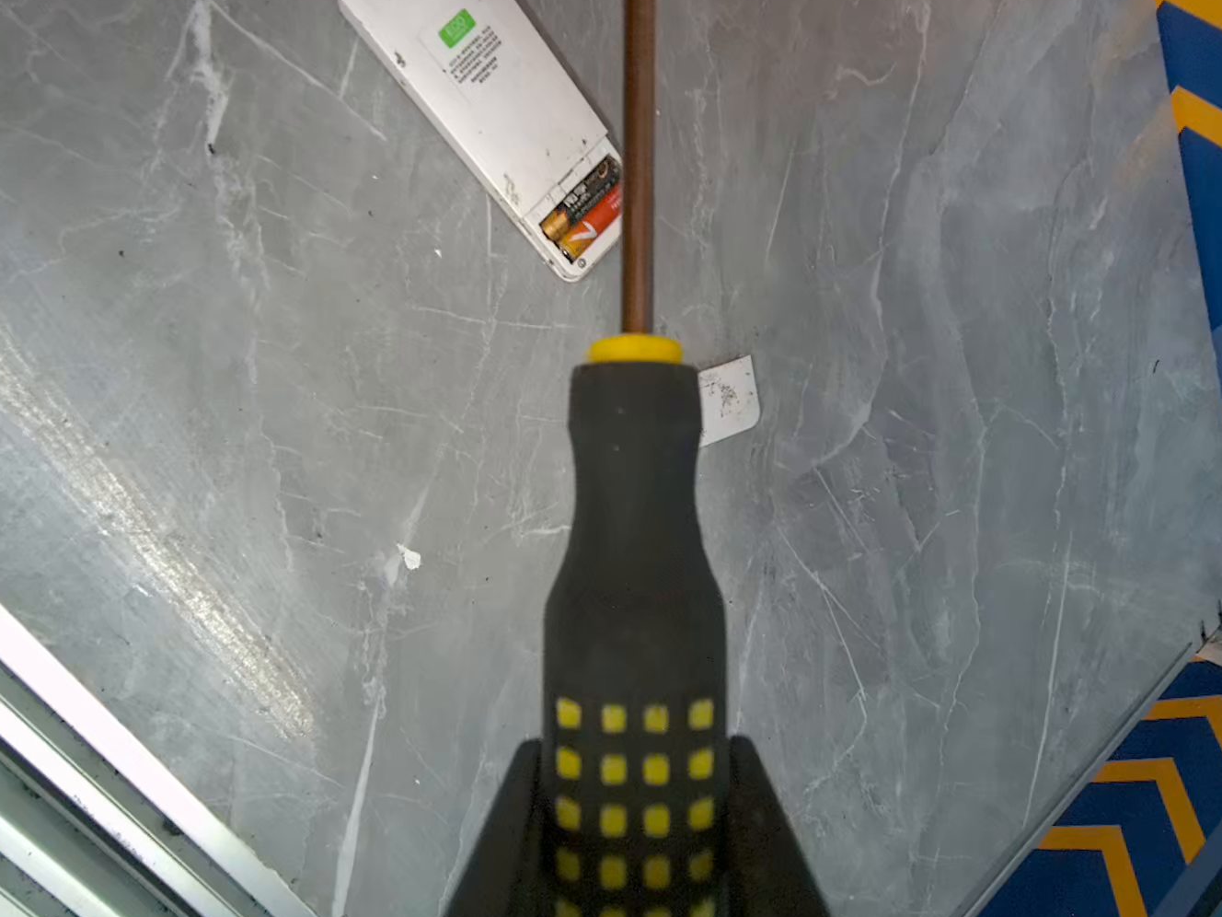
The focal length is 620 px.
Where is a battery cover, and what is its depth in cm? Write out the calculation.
Pixel: (731, 400)
Endpoints: (727, 362), (731, 436)
Apparent size = sqrt((731 - 727)**2 + (436 - 362)**2) = 74 px
Actual size ~ 3.7 cm
Depth = focal length * actual size / apparent size = 620 * 3.7 / 74 = 31.0 cm
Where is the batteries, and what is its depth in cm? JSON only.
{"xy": [586, 208], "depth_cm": 27.6}
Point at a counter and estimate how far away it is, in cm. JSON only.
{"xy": [968, 362], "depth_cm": 40.1}
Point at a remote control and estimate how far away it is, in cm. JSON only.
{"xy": [468, 74], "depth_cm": 24.8}
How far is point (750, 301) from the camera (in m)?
0.331
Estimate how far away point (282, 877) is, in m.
0.279
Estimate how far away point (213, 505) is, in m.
0.249
